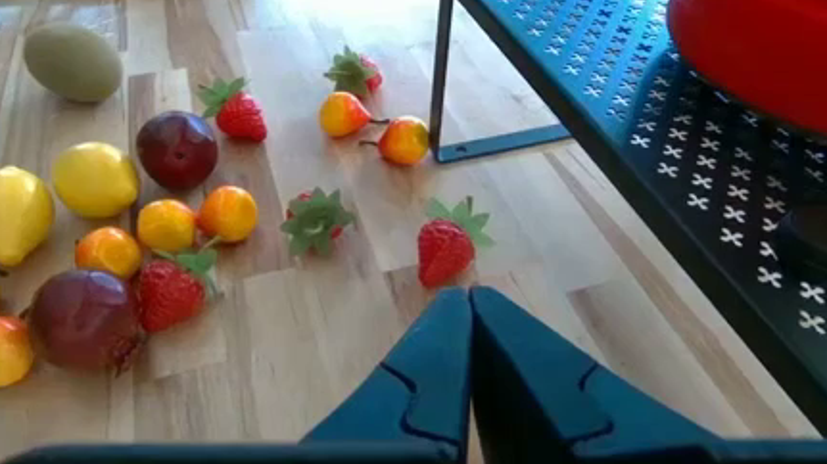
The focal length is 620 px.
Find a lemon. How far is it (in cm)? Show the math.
Location: (94, 181)
Opposite edges: (59, 198), (131, 162)
Apparent size = sqrt((131 - 59)^2 + (198 - 162)^2) = 80 px
Real size: about 4.3 cm
Distance from the camera = focal length * real size / apparent size = 620 * 4.3 / 80 = 33.3 cm
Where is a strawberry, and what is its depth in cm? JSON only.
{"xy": [449, 236], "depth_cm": 33.1}
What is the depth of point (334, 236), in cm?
35.8
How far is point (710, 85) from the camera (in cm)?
22.8
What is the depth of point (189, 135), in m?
0.368
